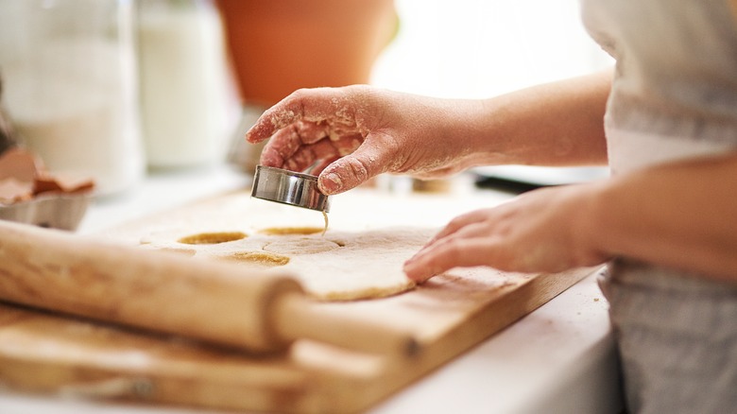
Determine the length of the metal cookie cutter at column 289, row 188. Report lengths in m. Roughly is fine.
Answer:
The length of the metal cookie cutter at column 289, row 188 is about 0.06 m.
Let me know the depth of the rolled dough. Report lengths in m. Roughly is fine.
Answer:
The depth of the rolled dough is 0.82 m.
